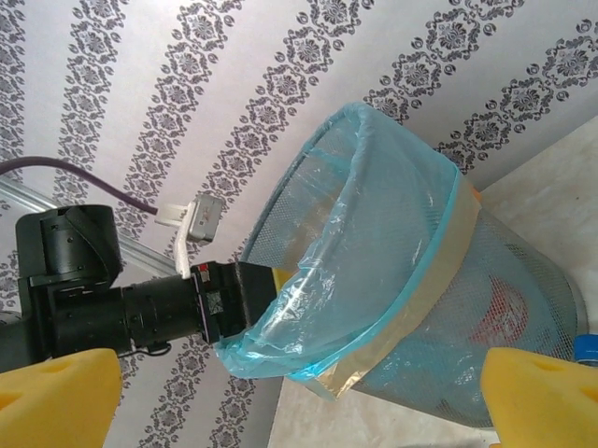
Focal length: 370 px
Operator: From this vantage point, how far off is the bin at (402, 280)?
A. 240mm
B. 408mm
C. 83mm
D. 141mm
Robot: A. 240mm
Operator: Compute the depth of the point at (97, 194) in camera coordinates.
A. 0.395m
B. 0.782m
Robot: B. 0.782m
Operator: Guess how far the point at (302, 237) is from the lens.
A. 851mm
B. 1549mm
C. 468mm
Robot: C. 468mm
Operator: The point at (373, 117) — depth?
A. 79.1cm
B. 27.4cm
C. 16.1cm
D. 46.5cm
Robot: B. 27.4cm
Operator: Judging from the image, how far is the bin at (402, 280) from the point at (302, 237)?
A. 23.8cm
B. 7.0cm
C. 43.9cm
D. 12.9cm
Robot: A. 23.8cm
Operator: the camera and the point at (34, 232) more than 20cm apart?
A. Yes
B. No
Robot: A. Yes
